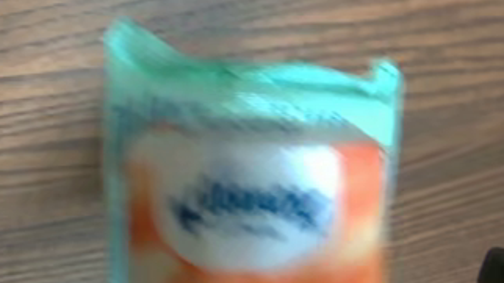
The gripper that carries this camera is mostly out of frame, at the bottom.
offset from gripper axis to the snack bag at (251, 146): right 0.4 inches, up 0.8 inches
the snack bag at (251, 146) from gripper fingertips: 1.0 inches
